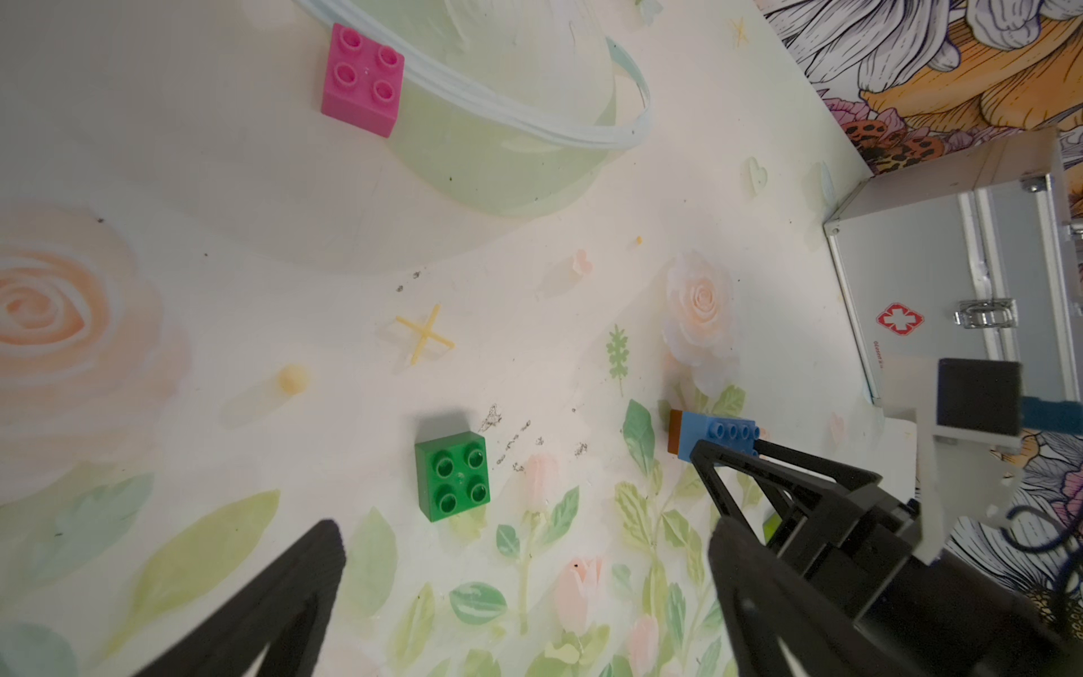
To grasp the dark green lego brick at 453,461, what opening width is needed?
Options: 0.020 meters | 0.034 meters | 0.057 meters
0.034 meters

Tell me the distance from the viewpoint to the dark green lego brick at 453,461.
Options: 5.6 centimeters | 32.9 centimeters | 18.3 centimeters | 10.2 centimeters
18.3 centimeters

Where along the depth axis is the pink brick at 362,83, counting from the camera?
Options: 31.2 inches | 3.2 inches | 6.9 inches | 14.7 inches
6.9 inches

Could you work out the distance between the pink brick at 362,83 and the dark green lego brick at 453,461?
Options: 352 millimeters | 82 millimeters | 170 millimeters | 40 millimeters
170 millimeters

